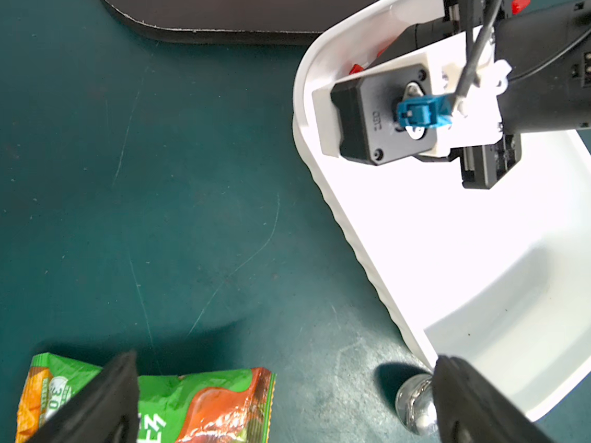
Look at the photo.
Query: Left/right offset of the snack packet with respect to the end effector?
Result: 0.047 metres to the left
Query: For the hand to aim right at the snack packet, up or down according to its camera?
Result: Down
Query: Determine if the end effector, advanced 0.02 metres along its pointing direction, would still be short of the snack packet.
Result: Yes
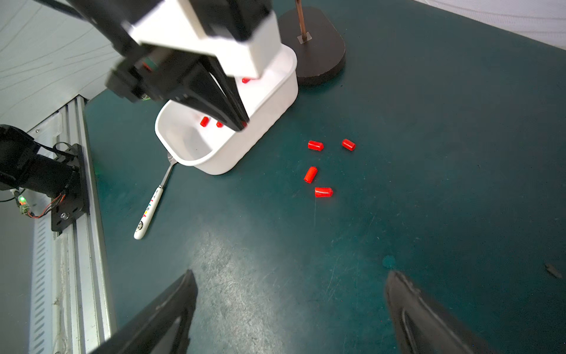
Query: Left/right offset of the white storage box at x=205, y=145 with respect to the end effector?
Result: 0.159 metres to the left
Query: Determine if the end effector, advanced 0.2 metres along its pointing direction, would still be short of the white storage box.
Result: Yes
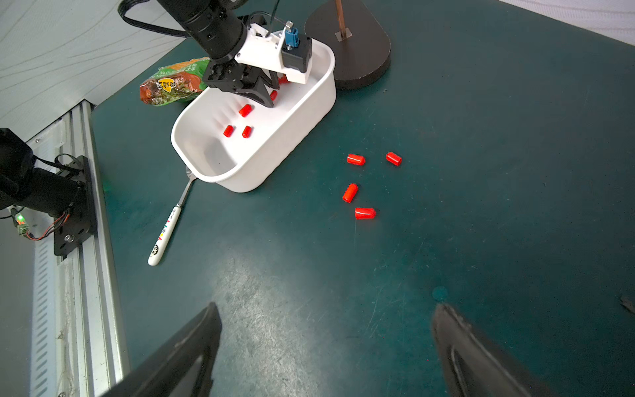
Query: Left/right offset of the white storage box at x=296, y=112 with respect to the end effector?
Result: 0.035 metres to the left
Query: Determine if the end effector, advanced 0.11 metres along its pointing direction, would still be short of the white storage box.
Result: Yes
